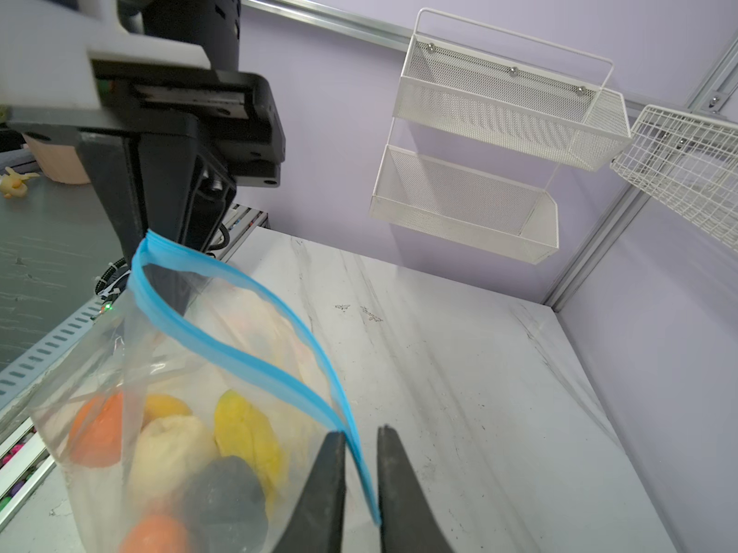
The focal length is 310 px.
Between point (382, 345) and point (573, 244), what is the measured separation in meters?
0.487

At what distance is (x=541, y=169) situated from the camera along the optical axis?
605 mm

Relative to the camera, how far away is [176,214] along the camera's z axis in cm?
13.1

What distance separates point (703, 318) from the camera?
46.6cm

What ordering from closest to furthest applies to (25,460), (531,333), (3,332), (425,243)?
(25,460) → (3,332) → (531,333) → (425,243)

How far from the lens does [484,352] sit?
0.576 meters

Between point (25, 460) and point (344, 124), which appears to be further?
point (344, 124)

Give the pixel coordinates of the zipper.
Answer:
[226, 356]

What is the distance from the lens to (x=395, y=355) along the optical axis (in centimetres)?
52.1

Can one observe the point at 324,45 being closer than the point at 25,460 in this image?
No

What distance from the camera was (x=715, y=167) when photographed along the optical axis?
1.548 feet

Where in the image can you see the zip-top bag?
[135,354]

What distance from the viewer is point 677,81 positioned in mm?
514

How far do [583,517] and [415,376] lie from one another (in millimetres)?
252

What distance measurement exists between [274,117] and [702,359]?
24.38 inches

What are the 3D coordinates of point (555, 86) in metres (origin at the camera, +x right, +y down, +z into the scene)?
(0.307, -0.296, 0.519)

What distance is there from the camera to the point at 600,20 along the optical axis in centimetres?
48.1

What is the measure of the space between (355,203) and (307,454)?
63.4cm

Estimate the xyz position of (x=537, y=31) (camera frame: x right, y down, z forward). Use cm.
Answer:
(26.7, -36.6, 49.4)
